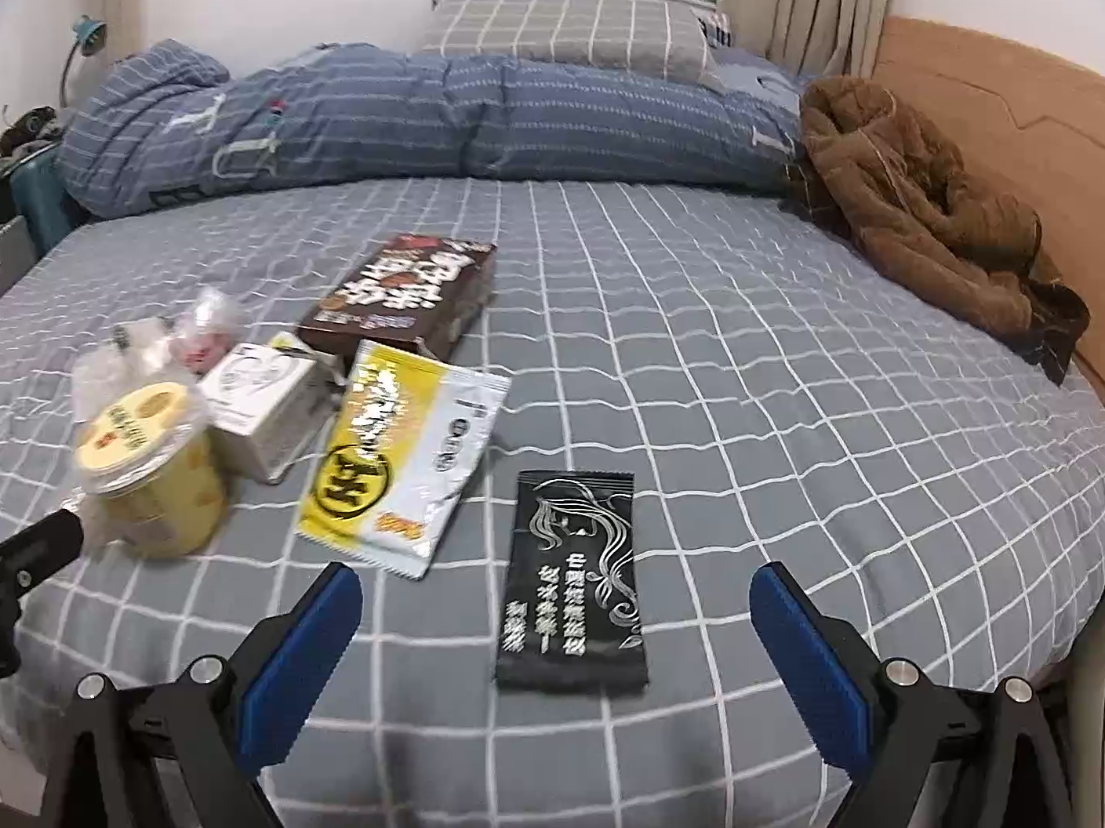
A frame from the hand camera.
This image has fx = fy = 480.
Which direction in the image, down or up, should the black wet-wipe sachet at (572,635) be moved toward the small white box at (267,397)? Up
I'm curious, is the black wet-wipe sachet at (572,635) wider than 9 centimetres? Nope
Given the black wet-wipe sachet at (572,635), is the small white box at (267,397) left or right of it in the image? Left
